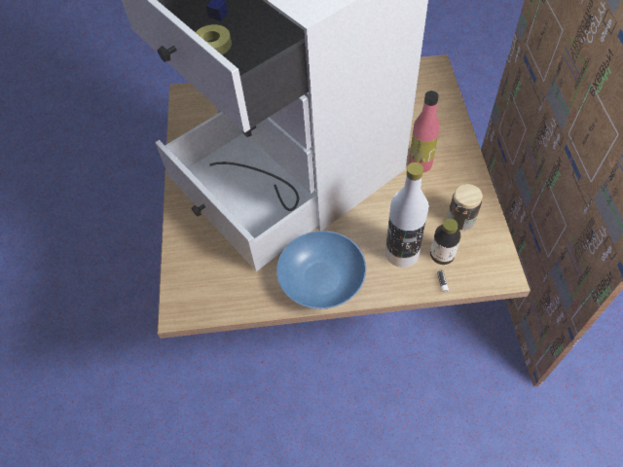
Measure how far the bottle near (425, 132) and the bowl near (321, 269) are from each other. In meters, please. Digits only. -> 0.40
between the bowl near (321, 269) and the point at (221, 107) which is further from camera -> bowl near (321, 269)
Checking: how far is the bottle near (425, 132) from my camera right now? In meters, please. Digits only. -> 1.33
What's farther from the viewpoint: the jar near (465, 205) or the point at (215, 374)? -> point at (215, 374)
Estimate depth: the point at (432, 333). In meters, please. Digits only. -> 1.94
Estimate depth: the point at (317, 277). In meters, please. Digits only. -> 1.29
